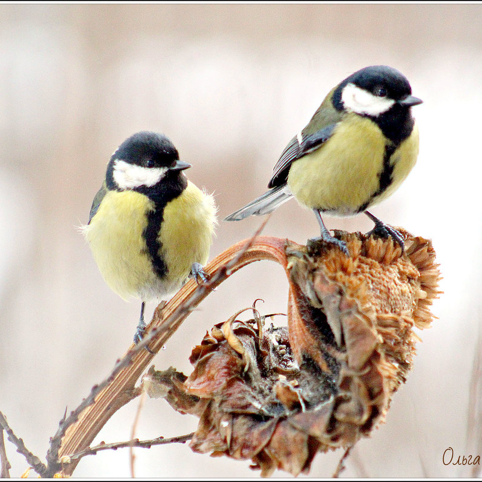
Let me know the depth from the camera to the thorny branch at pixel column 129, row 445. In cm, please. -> 34.9
